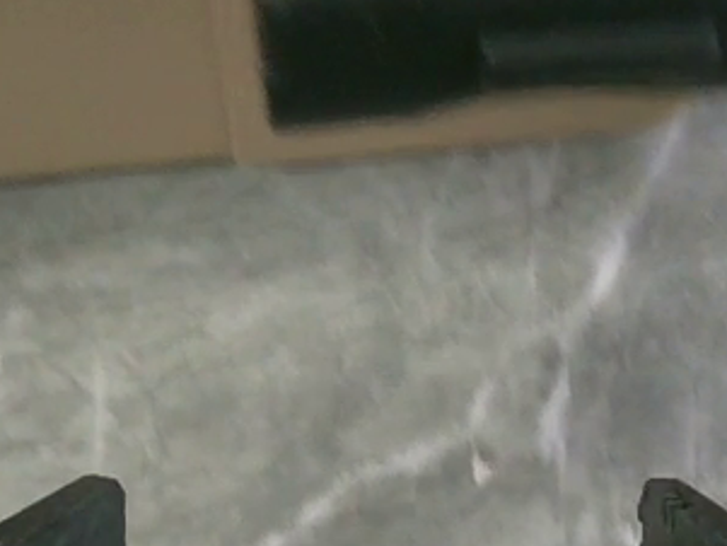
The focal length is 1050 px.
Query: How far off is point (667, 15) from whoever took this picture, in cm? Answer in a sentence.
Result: Its depth is about 7.9 cm.
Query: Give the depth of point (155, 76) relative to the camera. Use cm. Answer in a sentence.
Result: Its depth is about 20.1 cm.
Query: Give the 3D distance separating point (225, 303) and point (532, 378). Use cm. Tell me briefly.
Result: roughly 6.9 cm
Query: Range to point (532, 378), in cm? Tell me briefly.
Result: 22.5 cm.
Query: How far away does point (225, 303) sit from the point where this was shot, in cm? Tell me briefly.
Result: 23.0 cm from the camera.
